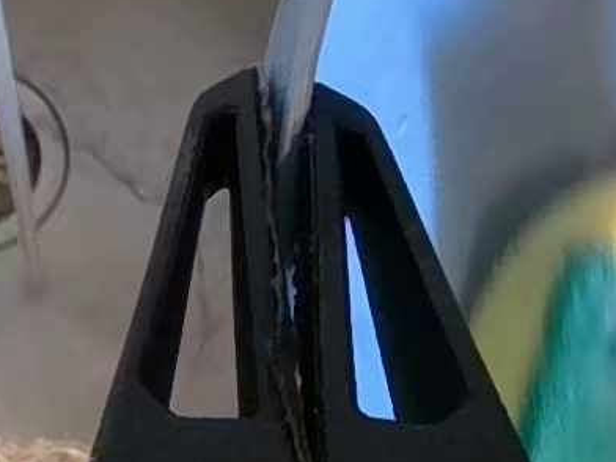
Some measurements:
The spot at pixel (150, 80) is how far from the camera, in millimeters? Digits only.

623

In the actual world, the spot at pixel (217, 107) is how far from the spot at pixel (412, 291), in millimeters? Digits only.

33

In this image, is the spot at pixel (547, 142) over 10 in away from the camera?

nope

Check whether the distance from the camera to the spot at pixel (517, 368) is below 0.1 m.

nope

